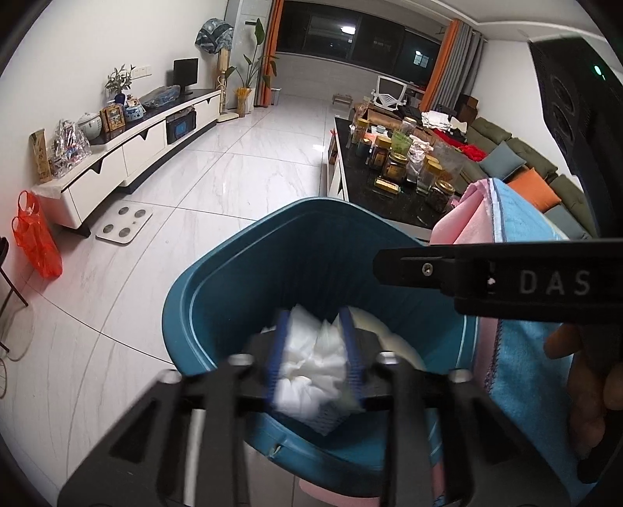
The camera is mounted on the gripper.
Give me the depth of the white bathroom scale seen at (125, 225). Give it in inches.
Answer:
42.0
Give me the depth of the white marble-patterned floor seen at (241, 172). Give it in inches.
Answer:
67.3
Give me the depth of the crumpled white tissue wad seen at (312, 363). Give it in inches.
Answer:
3.9
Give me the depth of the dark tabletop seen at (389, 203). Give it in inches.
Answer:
32.9
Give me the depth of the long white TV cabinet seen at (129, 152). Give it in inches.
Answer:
45.5
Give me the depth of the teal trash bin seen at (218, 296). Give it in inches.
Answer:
5.8
